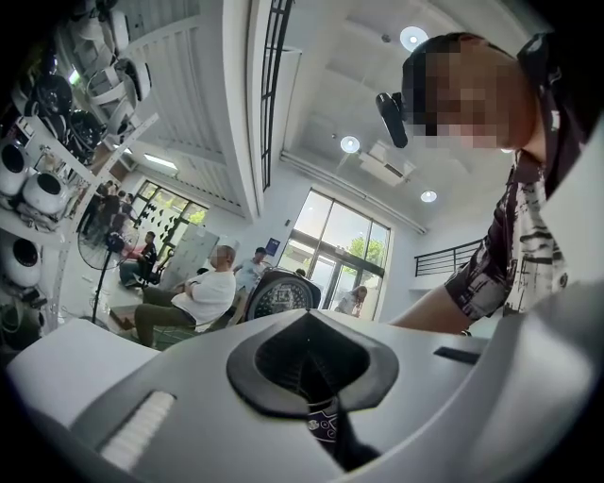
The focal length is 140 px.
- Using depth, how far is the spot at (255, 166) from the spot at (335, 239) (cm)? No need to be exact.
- I get 327 cm.
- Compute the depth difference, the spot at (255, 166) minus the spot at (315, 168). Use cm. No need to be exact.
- Approximately -217 cm.
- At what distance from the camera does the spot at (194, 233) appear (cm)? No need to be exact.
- The spot at (194, 233) sits about 300 cm away.
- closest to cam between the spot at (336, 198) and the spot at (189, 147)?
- That would be the spot at (189, 147).
